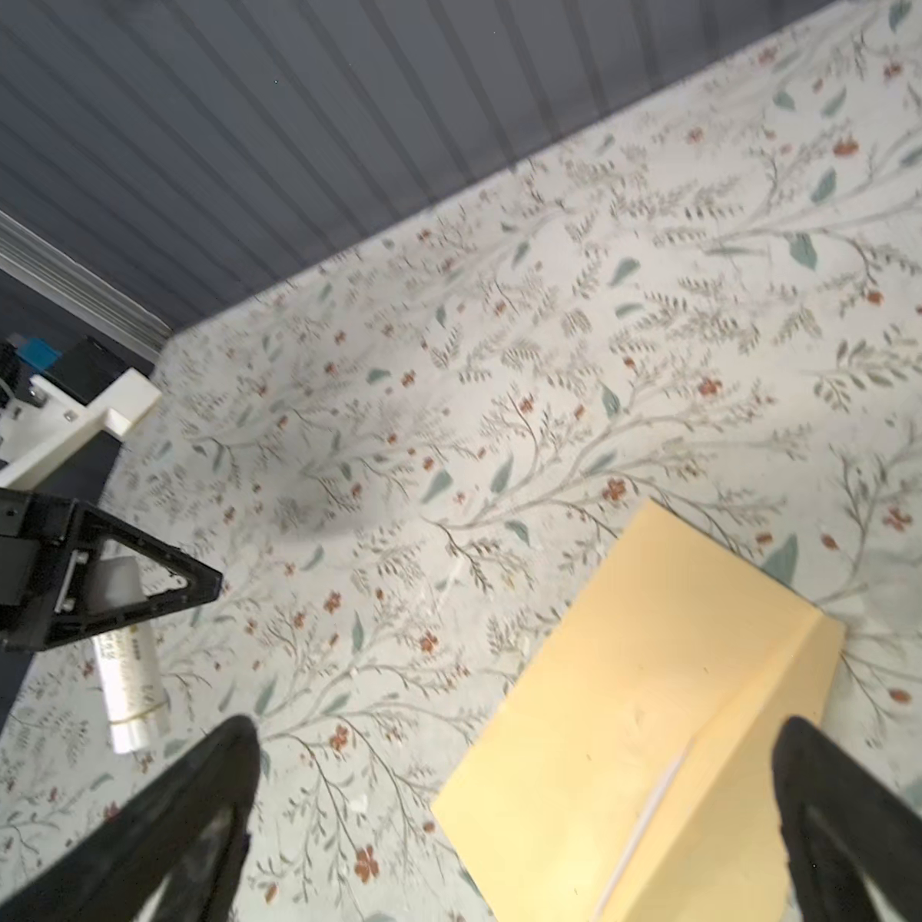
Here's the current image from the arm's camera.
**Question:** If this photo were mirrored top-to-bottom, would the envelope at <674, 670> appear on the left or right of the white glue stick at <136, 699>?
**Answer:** right

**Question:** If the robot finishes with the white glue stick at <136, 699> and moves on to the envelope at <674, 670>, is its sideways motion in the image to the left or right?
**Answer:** right

